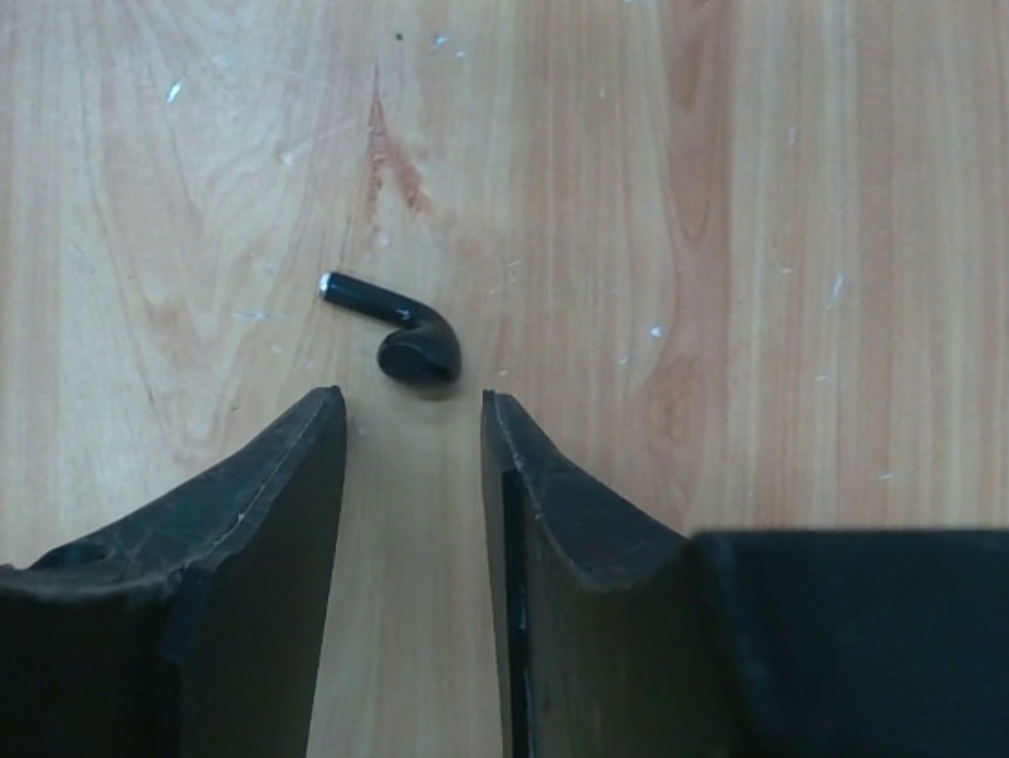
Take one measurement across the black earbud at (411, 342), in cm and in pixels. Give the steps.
Real size ≈ 3.0 cm
Endpoints: (343, 274), (451, 382)
Size in pixels = sqrt((451 - 343)^2 + (382 - 274)^2) = 153 px
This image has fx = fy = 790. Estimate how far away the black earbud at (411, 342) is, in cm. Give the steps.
Depth = focal length * real size / size in pixels = 790 * 3.0 / 153 = 15.5 cm
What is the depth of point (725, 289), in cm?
16.3
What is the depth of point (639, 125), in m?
0.161
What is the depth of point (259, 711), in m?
0.082
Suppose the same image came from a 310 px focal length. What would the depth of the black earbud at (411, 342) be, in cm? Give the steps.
Depth = focal length * real size / size in pixels = 310 * 3.0 / 153 = 6.1 cm
